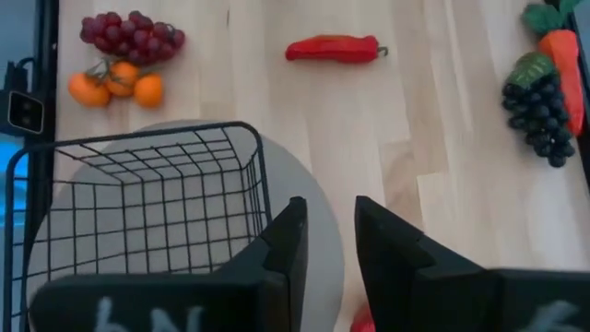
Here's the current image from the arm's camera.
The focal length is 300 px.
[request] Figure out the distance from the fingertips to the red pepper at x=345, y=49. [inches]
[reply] Roughly 13.3 in
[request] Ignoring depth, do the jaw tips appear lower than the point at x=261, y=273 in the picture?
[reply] No
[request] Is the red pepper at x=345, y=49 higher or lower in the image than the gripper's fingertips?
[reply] Higher
